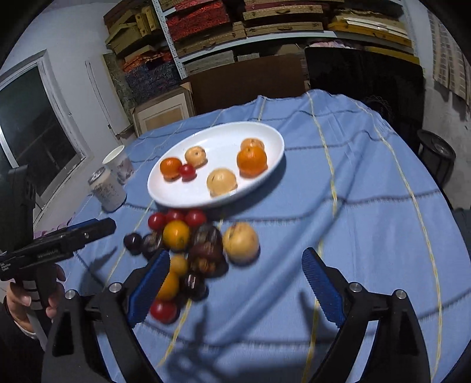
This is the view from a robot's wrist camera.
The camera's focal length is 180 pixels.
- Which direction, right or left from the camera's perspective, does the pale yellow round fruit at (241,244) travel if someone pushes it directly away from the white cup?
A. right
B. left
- A
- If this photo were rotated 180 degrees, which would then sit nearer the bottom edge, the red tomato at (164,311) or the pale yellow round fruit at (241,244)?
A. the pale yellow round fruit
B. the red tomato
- A
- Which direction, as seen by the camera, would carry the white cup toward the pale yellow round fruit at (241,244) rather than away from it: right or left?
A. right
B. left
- A
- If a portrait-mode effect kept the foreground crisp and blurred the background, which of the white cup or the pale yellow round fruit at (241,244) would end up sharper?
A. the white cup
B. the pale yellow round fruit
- B
